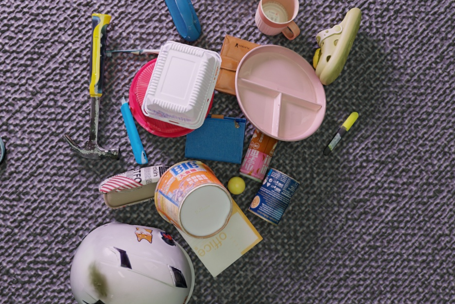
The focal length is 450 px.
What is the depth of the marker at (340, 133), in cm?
104.5
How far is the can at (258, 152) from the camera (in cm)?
101.1
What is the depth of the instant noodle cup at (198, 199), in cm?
93.5
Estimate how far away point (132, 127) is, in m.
1.001
